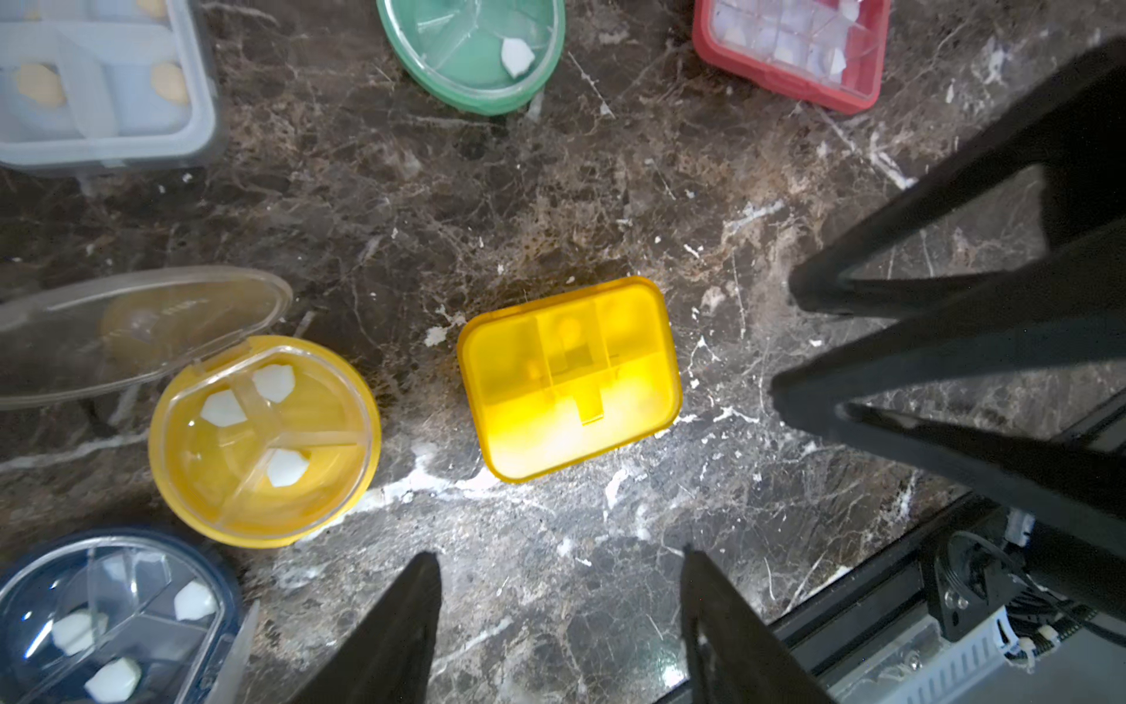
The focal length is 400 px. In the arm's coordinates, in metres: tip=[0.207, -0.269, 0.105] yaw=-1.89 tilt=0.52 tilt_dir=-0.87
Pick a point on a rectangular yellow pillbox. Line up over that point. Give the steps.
Rectangular yellow pillbox: at (569, 362)
Spot straight below the gripper: (506, 472)
Gap right in the image ≈ 0.028 m
Gap up in the image ≈ 0.044 m
Image right, in the arm's axes = (cos(yaw), sin(yaw)) = (cos(-1.89), sin(-1.89)) = (-0.314, -0.949)
Image up, in the arm's axes = (-sin(yaw), cos(yaw)) = (0.949, -0.314)
Move = gap right · image right + gap up · image up = 0.028 · (-0.314, -0.949) + 0.044 · (0.949, -0.314) = (0.033, -0.040) m
New position = tip + move = (0.207, -0.269) + (0.033, -0.040) = (0.240, -0.309) m
Length of the move = √(0.033² + (-0.040)²) = 0.052 m
Already lined up (within 0.02 m)? 0.052 ≥ 0.02, so no
